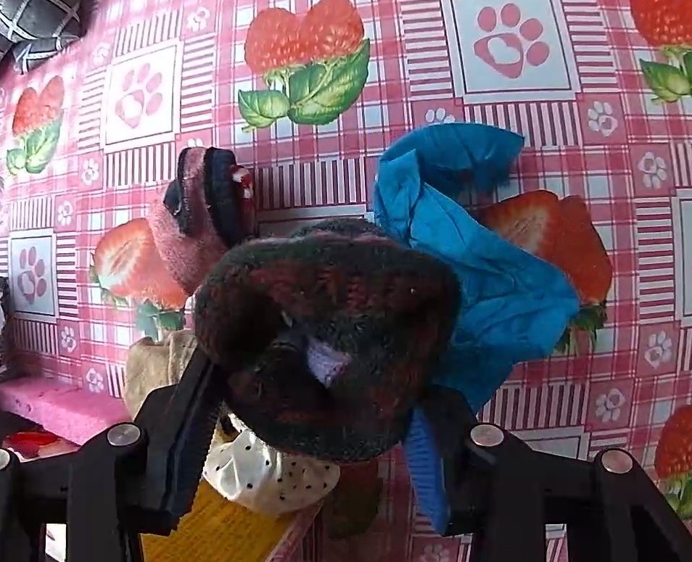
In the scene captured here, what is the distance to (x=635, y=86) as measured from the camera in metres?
0.195

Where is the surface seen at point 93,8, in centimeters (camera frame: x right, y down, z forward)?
(-20.7, -22.4, 27.6)

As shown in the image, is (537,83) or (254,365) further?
(537,83)

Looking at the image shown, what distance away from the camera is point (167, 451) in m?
0.073

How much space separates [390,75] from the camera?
0.749ft

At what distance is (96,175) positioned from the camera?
279 millimetres

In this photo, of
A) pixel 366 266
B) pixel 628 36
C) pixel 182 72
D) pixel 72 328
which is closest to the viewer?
pixel 366 266

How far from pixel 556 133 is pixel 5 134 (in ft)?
1.423

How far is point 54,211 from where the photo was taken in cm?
29.1

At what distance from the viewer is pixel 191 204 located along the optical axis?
0.211 m

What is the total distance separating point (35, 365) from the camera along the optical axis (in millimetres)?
306

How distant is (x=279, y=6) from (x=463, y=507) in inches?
10.96

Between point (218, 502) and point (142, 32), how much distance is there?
0.313 metres

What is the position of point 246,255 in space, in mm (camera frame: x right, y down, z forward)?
(-22, -5, 97)

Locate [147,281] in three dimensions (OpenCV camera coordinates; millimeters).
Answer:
(-128, 2, 270)

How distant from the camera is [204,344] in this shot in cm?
10.0

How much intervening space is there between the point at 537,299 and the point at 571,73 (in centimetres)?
15.4

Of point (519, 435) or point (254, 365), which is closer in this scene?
point (254, 365)

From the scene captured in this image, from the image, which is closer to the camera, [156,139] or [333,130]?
[333,130]

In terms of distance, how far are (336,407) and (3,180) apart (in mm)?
380

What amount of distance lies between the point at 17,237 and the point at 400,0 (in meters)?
0.347

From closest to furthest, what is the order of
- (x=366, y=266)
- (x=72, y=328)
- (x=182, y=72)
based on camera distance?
(x=366, y=266) → (x=182, y=72) → (x=72, y=328)

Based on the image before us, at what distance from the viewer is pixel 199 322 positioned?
99mm
